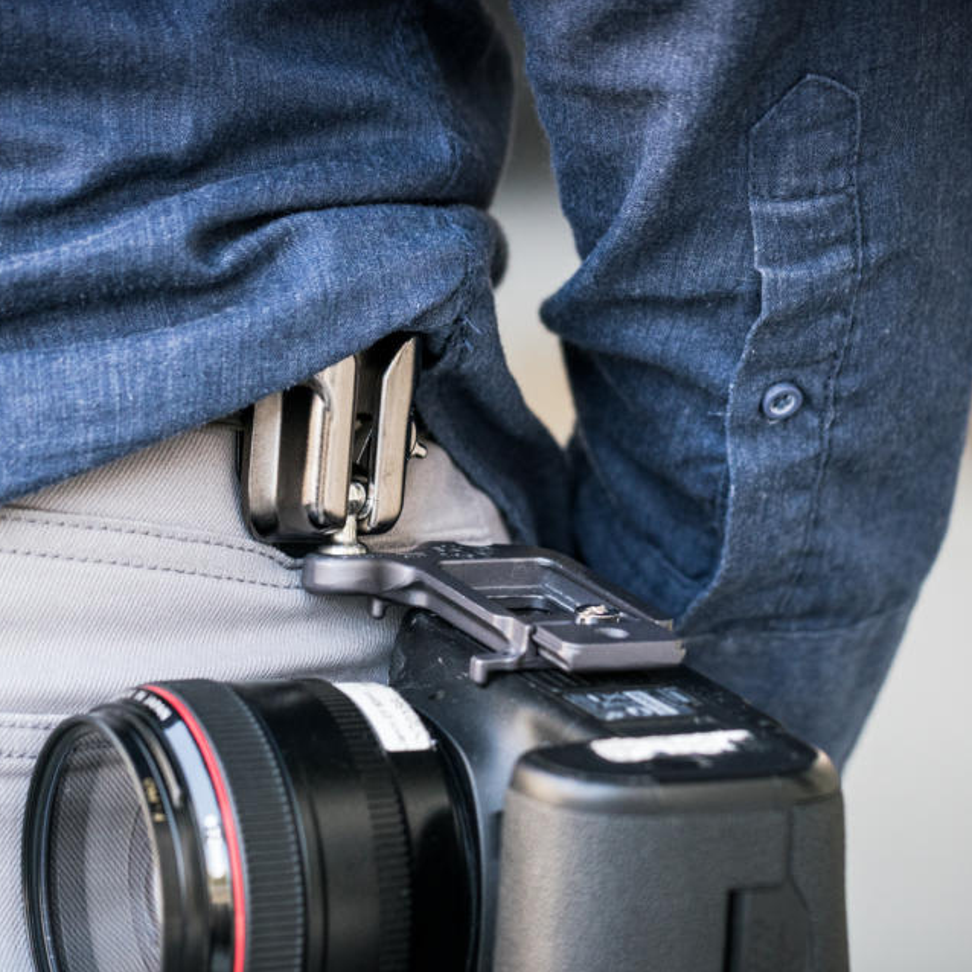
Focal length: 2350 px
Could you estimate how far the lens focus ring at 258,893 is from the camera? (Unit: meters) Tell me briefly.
About 0.441 meters from the camera.

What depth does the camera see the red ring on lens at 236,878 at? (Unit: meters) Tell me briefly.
The depth is 0.441 meters.

